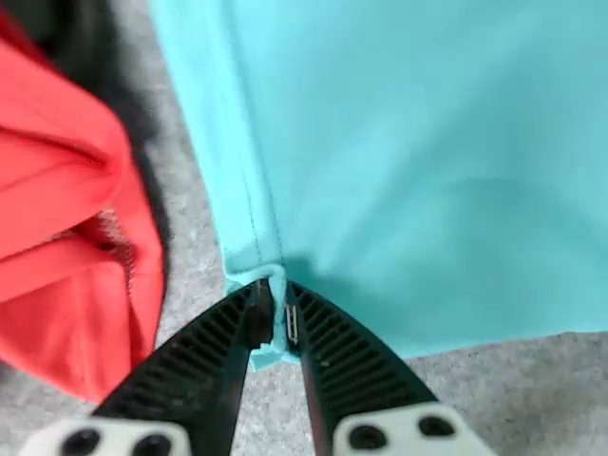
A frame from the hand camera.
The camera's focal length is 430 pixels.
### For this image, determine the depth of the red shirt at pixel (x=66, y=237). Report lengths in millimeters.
125 mm

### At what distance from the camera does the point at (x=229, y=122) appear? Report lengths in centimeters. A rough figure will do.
13 cm

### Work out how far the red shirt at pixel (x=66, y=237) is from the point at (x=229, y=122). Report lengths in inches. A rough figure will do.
2 in

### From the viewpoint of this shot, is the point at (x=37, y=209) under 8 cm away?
no

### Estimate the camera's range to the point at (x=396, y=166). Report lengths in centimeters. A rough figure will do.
13 cm

